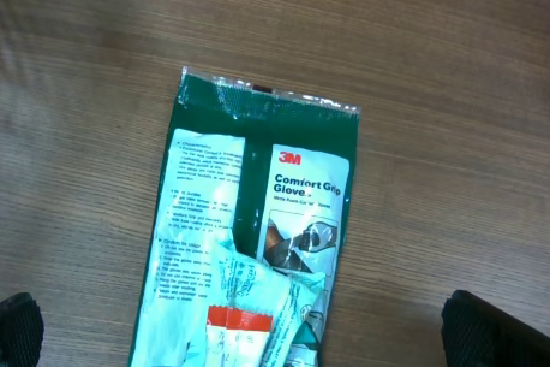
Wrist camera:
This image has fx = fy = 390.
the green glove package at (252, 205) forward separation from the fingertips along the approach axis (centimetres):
16
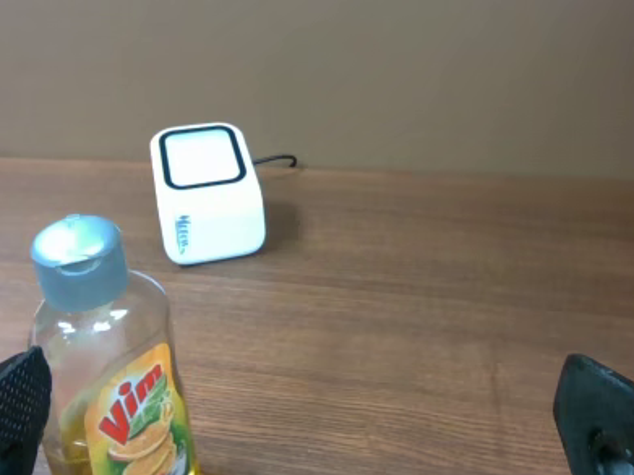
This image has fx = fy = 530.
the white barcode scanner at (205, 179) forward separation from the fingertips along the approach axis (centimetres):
35
